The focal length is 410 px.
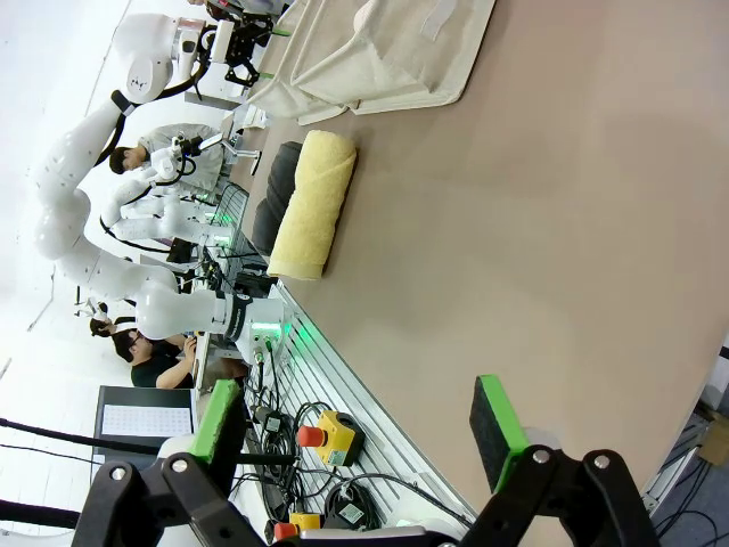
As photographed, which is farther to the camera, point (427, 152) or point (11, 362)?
point (11, 362)

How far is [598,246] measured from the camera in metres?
0.245

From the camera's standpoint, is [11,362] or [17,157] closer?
[11,362]

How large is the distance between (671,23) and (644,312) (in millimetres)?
214

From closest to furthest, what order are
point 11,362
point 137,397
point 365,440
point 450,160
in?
point 450,160 → point 365,440 → point 137,397 → point 11,362

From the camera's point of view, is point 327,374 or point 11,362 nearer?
point 327,374

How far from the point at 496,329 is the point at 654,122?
0.196 metres

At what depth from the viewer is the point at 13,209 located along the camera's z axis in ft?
12.706

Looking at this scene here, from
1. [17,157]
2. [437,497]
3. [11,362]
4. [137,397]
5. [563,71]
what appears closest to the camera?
[563,71]

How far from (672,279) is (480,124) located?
0.790ft

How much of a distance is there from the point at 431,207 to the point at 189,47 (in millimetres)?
538

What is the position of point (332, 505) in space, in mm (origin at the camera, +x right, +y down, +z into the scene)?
(-62, 409, 678)

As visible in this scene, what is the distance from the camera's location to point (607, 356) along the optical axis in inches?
8.86

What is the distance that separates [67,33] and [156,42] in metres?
5.262

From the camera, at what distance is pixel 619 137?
23.9cm

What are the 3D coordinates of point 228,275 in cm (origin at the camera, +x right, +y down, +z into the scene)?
(-73.0, -3.2, 211.2)

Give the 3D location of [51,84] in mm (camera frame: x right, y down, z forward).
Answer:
(-3942, -2463, 3674)

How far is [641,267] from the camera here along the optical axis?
0.706 feet

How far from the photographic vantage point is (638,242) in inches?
8.66

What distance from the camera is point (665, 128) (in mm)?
207

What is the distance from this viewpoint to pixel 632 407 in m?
0.201

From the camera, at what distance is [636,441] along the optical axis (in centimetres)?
19.4

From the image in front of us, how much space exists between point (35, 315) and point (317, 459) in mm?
5272
